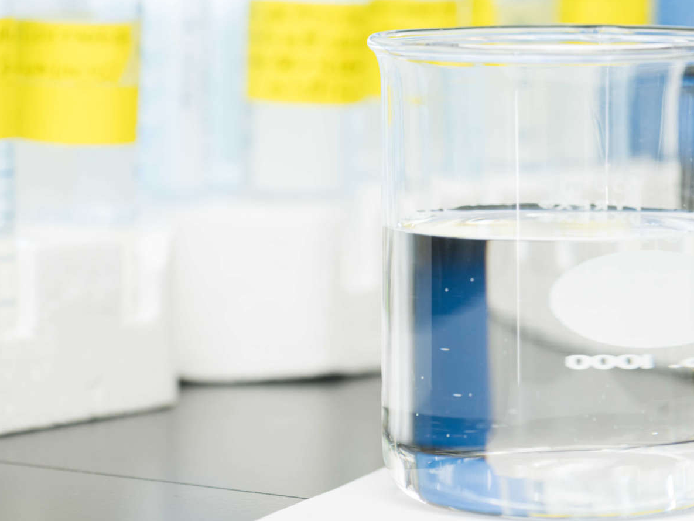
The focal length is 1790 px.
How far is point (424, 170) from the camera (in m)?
0.36
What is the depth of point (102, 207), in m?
0.44
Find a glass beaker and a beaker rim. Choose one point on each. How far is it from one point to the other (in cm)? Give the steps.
Glass beaker: at (566, 265), depth: about 33.5 cm
Beaker rim: at (570, 43), depth: about 34.1 cm
Offset across the image: about 4.2 cm
Depth offset = 34.1 - 33.5 = 0.6 cm
Total distance = sqrt(offset across the image^2 + depth offset^2) = sqrt(4.2^2 + 0.6^2) = 4.2 cm
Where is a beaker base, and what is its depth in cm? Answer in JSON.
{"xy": [571, 476], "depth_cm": 32.9}
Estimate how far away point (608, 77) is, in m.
0.34
